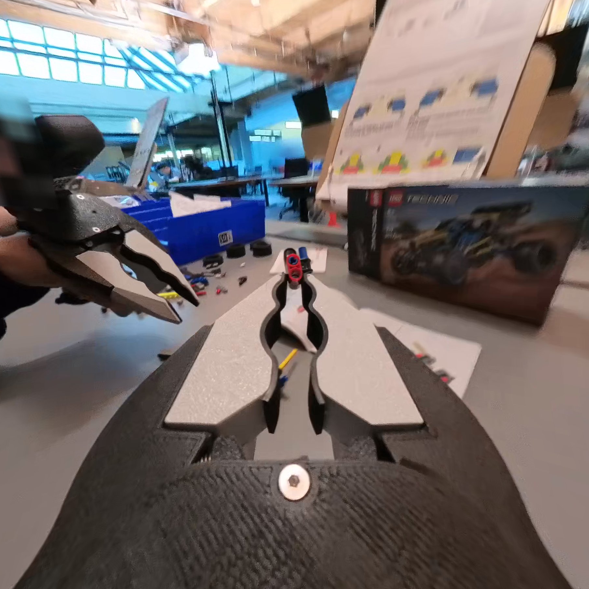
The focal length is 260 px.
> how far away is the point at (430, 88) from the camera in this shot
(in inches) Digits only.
17.0
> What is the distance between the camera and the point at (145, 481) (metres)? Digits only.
0.052
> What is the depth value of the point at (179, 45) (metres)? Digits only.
4.557
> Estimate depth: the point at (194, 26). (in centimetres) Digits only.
458.1
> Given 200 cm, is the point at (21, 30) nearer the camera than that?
no
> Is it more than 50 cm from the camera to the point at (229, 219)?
yes
